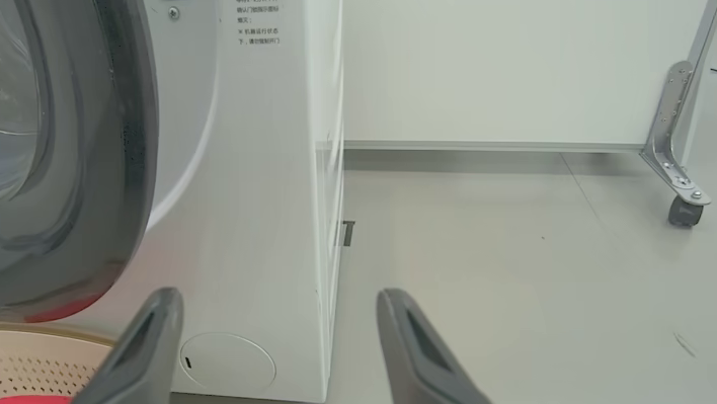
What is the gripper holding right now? Nothing
Give the 3D distance separating the point at column 111, row 39 and the caster at column 680, row 209. In inches, please. Just the number. 36.4
For this image, determine the depth of the point at column 562, row 7. In inches, please. Just the number. 35.2
Is the caster at column 680, row 209 at less than 20 inches from the camera? No.
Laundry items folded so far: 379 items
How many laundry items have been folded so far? 379 items
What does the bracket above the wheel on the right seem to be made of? Metal
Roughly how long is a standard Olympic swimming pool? 50 metres
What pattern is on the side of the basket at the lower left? Rows of small holes
